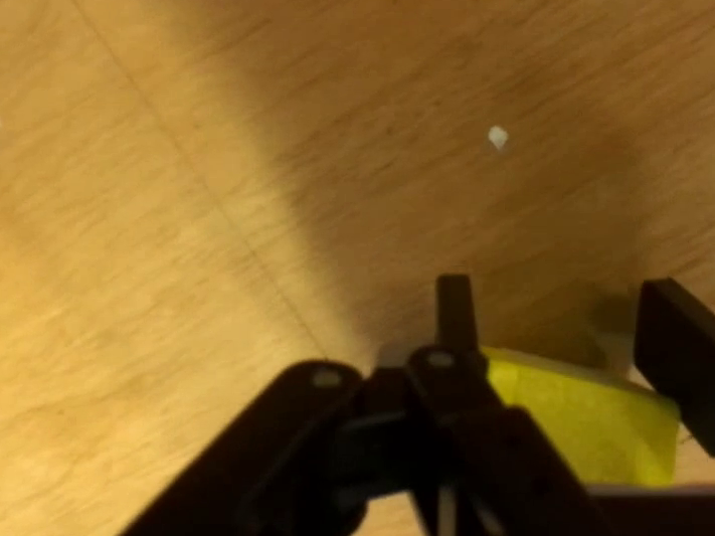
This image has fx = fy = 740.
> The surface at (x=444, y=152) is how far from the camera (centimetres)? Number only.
16.5
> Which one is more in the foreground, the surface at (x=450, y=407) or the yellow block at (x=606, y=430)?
surface at (x=450, y=407)
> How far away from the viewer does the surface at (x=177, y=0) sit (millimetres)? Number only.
167
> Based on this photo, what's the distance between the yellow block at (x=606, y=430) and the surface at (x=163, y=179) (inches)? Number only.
4.6
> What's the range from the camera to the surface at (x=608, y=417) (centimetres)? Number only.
14.2
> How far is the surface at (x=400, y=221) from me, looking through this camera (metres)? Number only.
0.172
